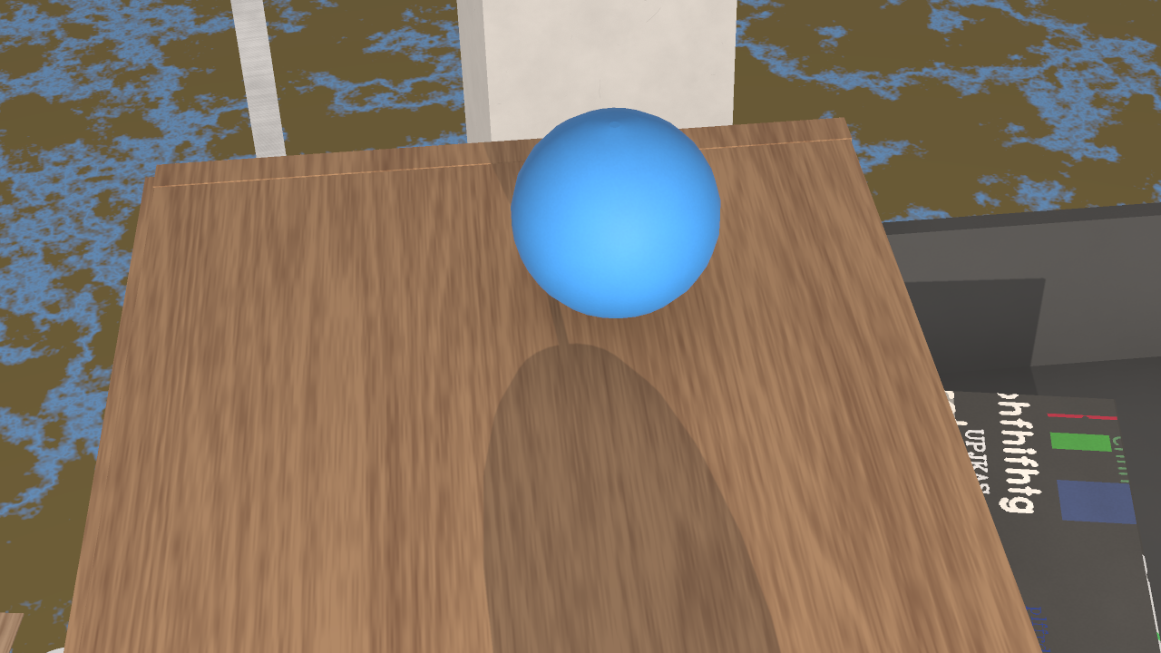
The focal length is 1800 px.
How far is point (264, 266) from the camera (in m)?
0.612
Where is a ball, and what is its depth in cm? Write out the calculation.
Position in the image: (615, 213)
Edges: (615, 108), (615, 317)
Size in the image = 317 - 108 = 209 px
Real size ≈ 6.5 cm
Distance from the camera = focal length · real size / size in the image = 1800 · 6.5 / 209 = 56.0 cm
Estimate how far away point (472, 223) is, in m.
0.628
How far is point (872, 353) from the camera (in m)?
0.569
